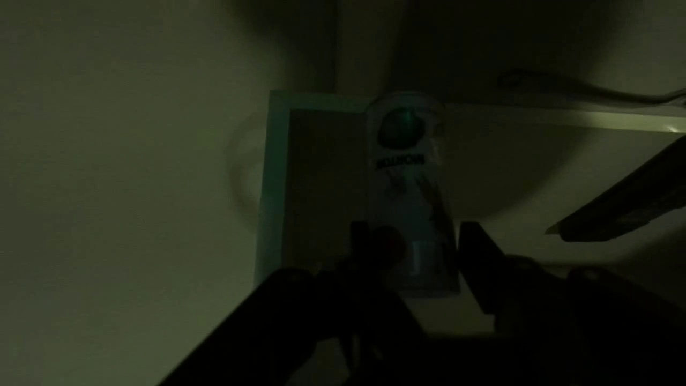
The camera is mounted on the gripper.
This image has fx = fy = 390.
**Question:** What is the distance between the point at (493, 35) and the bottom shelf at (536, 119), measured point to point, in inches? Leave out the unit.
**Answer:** 3.2

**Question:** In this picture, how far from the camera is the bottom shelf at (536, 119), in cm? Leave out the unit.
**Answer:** 26.3

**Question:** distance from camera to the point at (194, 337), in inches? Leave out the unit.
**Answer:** 22.8

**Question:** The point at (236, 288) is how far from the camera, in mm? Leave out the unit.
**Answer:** 590

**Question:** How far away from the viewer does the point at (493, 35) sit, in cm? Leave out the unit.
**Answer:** 20.9

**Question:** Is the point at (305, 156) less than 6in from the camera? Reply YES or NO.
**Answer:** NO

